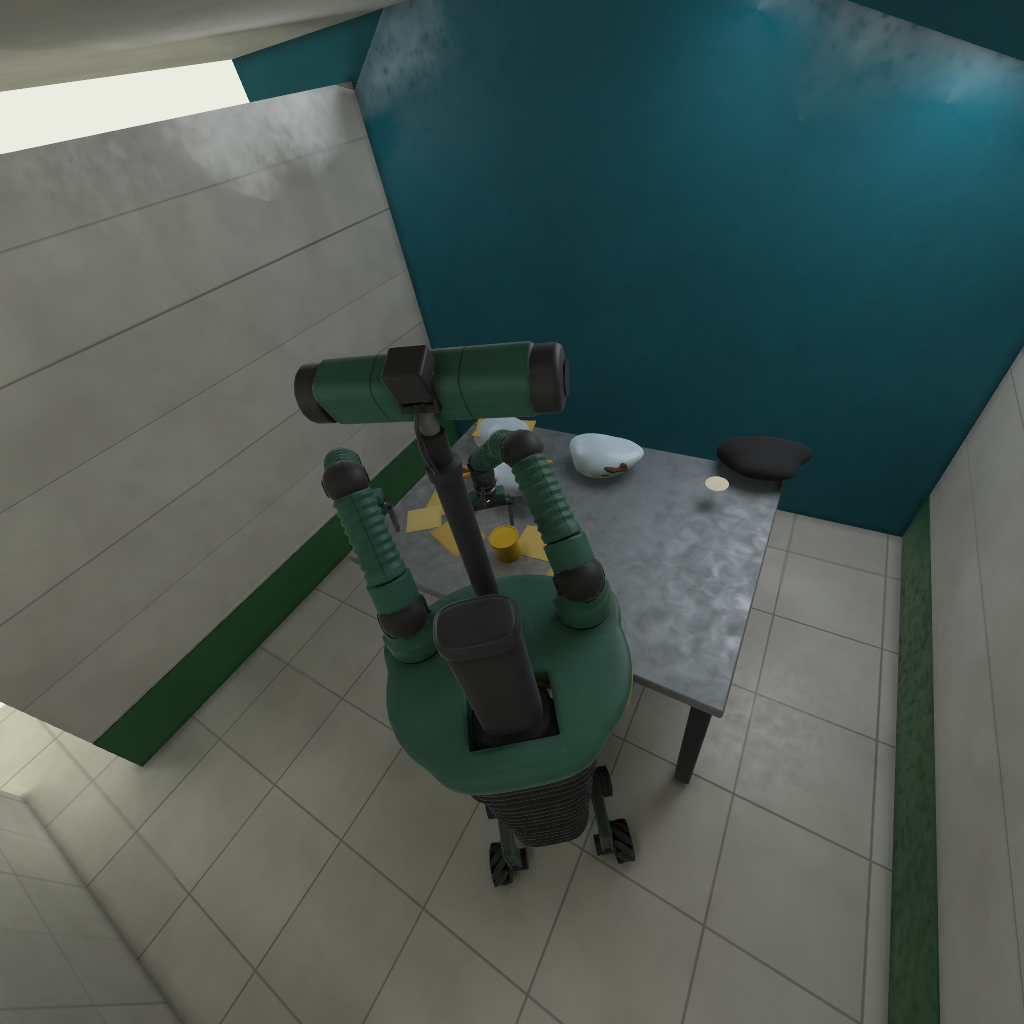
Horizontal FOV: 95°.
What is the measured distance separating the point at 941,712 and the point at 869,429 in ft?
3.791

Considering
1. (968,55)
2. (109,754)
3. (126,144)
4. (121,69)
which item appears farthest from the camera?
(109,754)

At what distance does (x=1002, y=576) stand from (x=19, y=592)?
3.058 meters

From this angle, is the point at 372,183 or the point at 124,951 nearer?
the point at 124,951

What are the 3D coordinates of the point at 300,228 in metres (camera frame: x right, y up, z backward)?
(-0.946, 1.269, -2.074)

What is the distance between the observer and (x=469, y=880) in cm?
158.3

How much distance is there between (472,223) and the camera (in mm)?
2275

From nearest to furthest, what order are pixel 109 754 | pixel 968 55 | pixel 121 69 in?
pixel 968 55 → pixel 121 69 → pixel 109 754

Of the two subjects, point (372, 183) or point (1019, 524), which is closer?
point (1019, 524)

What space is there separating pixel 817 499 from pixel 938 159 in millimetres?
1404

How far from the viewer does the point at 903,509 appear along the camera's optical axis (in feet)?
7.099

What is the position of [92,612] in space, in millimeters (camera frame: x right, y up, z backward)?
(-1594, -382, -1761)

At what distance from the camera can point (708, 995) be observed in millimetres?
1309

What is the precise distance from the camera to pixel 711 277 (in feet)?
6.277

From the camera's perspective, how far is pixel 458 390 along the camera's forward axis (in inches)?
24.22

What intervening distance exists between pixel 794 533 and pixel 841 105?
1.717 m

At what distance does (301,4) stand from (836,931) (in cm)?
323.3

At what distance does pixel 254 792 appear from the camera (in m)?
1.907

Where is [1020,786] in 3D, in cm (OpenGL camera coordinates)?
(109.9, -59.3, -100.2)

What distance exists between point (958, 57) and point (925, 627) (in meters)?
1.739

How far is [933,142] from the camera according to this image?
54.30 inches

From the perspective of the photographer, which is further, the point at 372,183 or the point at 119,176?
the point at 372,183

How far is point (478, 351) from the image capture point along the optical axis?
616 millimetres
